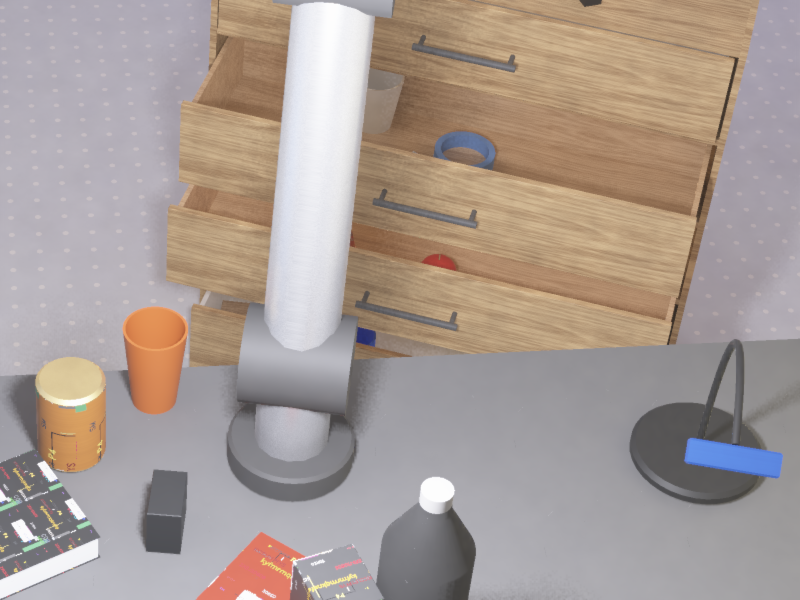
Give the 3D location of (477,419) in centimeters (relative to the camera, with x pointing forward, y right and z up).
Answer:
(239.3, 8.9, -13.7)

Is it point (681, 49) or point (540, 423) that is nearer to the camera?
point (540, 423)

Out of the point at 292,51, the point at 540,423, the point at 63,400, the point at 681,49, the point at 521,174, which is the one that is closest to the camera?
the point at 292,51

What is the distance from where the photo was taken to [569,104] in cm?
314.5

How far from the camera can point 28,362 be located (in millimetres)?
3580

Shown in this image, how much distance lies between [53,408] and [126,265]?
1.596 meters

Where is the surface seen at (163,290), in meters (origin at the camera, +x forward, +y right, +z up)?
(3.748, -0.424, 0.017)

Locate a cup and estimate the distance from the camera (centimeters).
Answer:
(154, 357), 227.9 centimeters

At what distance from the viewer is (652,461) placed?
2.343m

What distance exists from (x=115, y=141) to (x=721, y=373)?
2.043 metres

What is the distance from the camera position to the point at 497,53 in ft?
10.230

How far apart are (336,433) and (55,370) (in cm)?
31.5

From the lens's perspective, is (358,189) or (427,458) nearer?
(427,458)

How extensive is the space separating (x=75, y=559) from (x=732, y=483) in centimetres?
72.8

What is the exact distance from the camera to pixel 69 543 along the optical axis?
215.7 cm

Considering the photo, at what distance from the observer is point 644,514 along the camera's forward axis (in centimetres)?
230.7

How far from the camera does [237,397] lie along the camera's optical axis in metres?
2.200

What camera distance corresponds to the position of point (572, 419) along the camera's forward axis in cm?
240.7
